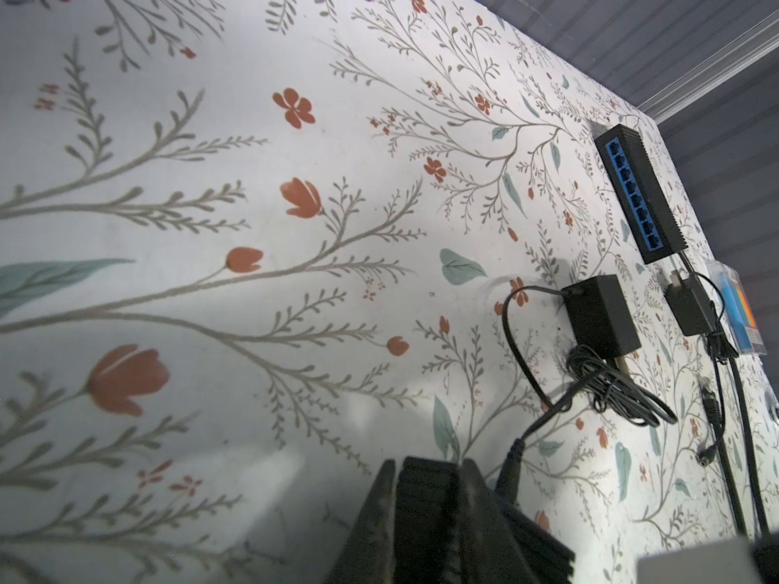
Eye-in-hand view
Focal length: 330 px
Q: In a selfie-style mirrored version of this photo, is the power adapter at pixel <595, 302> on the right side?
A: no
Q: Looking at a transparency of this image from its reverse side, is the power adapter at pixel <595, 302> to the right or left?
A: left
